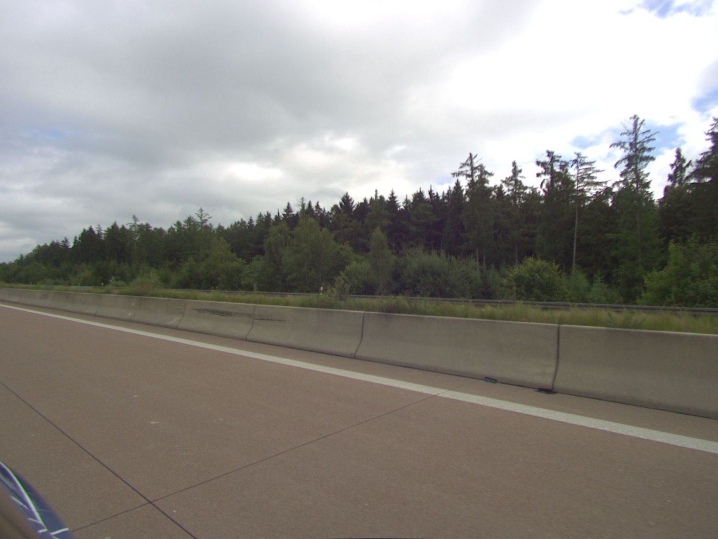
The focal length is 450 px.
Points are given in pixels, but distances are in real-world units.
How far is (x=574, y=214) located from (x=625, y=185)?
8857mm

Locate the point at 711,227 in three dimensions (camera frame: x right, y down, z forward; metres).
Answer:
(50.60, -5.76, 61.94)

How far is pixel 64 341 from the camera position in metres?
10.7

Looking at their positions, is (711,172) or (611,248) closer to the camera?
(711,172)

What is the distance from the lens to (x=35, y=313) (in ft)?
65.8

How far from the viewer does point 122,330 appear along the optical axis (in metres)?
12.7

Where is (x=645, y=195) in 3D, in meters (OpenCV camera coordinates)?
(39.53, -9.95, 60.08)

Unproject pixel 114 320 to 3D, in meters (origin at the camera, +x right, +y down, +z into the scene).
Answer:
(-8.46, 1.69, 15.91)

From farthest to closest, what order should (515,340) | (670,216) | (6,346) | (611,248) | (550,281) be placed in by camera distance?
(670,216) > (611,248) > (550,281) > (6,346) > (515,340)

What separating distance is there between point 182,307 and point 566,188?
7789cm

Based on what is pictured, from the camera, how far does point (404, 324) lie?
292 inches

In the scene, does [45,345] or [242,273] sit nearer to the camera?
[45,345]

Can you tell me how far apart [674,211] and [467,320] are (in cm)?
8669

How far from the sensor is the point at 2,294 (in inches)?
1243

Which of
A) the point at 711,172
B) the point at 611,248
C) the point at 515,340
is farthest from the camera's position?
the point at 611,248

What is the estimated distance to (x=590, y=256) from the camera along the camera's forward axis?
2720 inches

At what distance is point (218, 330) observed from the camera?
37.0 ft

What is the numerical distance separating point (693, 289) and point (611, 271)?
3684 cm

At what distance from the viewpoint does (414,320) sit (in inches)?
287

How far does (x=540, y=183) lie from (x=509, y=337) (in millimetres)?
79821

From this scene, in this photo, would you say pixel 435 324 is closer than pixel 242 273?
Yes

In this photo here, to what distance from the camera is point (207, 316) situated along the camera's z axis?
11932 millimetres

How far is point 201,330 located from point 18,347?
3722mm
